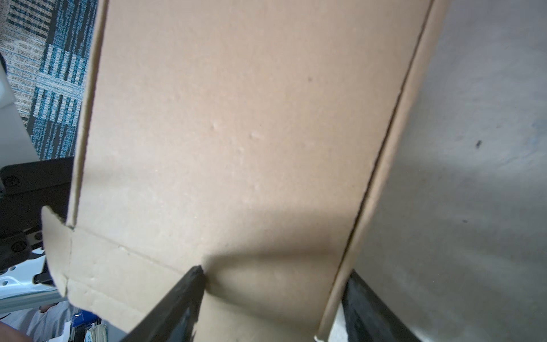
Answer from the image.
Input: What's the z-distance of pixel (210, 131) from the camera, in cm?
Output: 8.8 cm
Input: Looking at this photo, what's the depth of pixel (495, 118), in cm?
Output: 10.1 cm
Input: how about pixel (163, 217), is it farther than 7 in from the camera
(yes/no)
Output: no
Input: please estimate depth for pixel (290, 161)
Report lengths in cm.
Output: 8.1 cm
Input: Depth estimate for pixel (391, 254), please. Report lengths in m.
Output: 0.124 m
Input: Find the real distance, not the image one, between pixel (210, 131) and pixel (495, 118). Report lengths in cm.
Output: 14.6 cm
